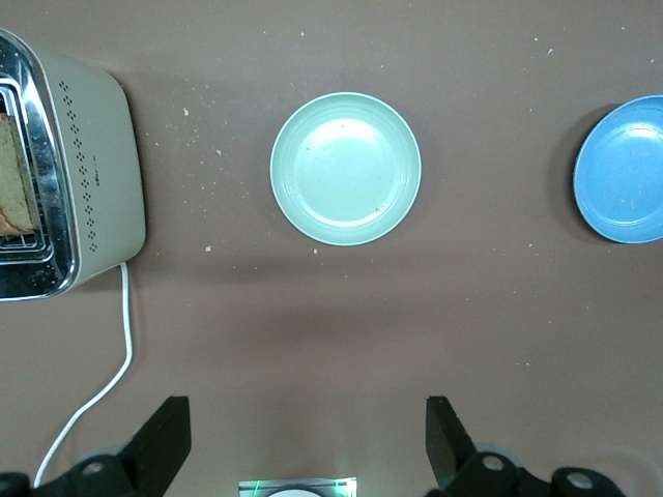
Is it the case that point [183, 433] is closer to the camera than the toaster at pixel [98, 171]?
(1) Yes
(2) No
1
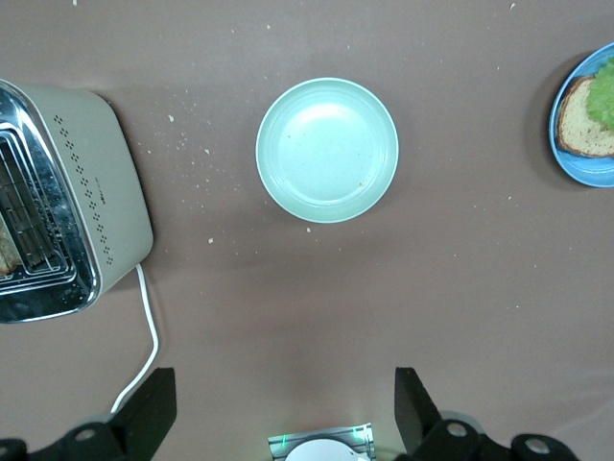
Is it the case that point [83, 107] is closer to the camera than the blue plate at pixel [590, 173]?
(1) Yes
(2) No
1
